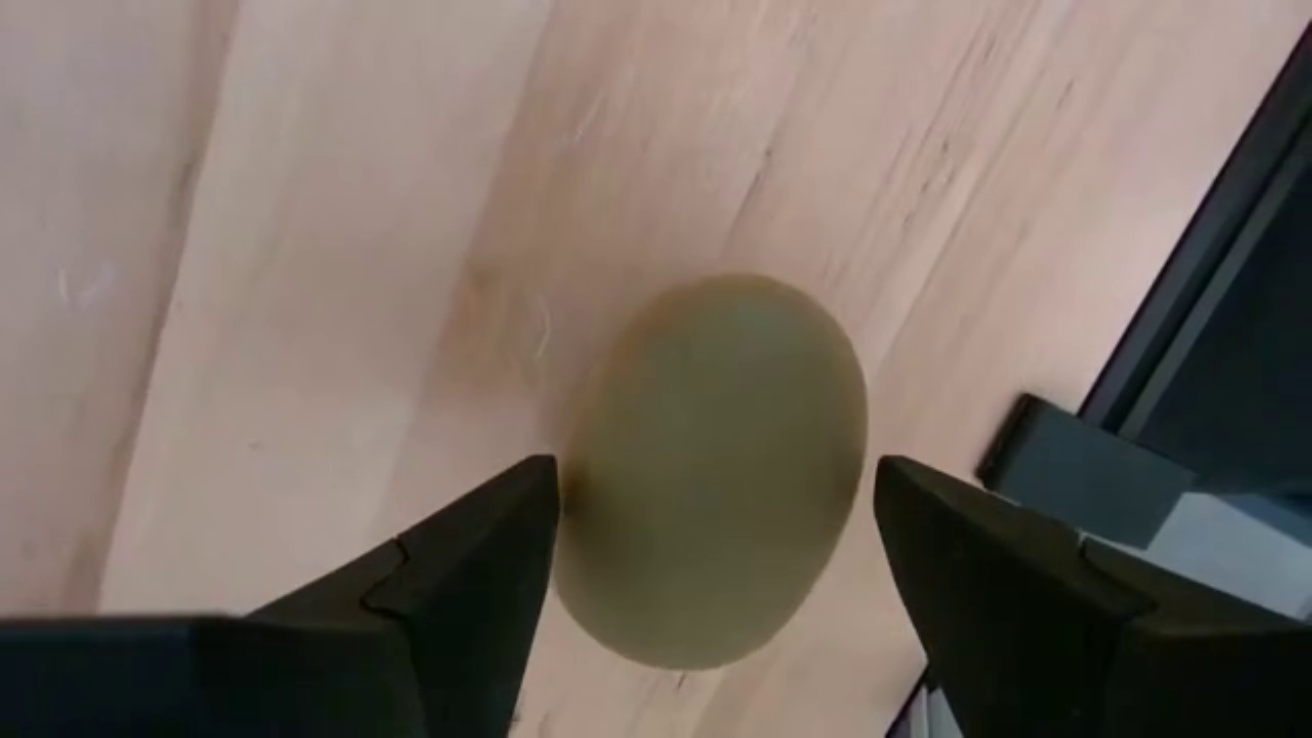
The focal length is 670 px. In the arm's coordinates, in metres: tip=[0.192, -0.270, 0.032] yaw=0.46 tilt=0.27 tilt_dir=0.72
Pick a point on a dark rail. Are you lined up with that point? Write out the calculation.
Dark rail: at (1208, 308)
Going straight down, the gripper lands at: (667, 420)
Gap right in the image ≈ 0.138 m
Gap up in the image ≈ 0.019 m
Image right, in the arm's axes = (cos(yaw), sin(yaw)) = (cos(0.46), sin(0.46)) = (0.896, 0.444)
Image up, in the arm's axes = (-sin(yaw), cos(yaw)) = (-0.444, 0.896)
Move = gap right × image right + gap up × image up = 0.138 × (0.896, 0.444) + 0.019 × (-0.444, 0.896) = (0.115, 0.078) m
New position = tip + move = (0.192, -0.270) + (0.115, 0.078) = (0.307, -0.192) m
Distance to move = √(0.115² + 0.078²) = 0.139 m
Lined up (within 0.02 m)? 0.139 ≥ 0.02, so no
